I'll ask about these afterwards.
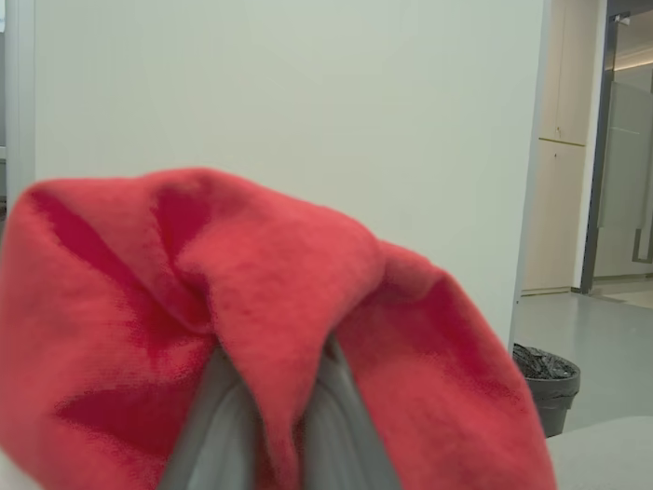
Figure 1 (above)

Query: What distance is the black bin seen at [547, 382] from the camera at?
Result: Around 116.3 centimeters.
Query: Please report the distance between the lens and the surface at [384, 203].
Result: Around 86.8 centimeters.
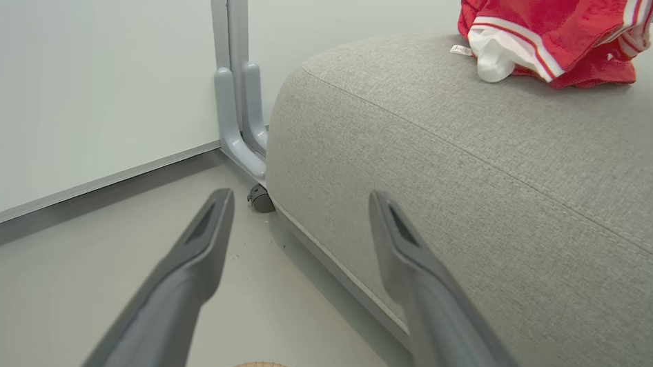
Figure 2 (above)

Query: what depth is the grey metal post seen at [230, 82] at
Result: Around 65.7 centimeters.
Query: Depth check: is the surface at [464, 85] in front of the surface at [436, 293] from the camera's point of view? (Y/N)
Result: N.
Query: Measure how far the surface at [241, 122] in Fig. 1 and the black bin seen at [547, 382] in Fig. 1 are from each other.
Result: Around 95.7 centimeters.
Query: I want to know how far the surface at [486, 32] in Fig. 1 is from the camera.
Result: Around 96.8 centimeters.
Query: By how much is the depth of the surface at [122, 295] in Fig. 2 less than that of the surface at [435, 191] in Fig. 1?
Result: 44.3 centimeters.
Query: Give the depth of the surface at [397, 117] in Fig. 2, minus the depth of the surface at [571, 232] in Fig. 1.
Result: -372.2 centimeters.
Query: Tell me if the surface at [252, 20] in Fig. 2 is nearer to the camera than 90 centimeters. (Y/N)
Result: Y.
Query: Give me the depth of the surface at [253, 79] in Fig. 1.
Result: Around 70.4 centimeters.
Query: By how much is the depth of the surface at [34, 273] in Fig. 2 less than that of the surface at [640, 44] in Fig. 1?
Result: 353.7 centimeters.
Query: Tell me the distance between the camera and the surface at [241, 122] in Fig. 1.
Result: Around 69.9 centimeters.
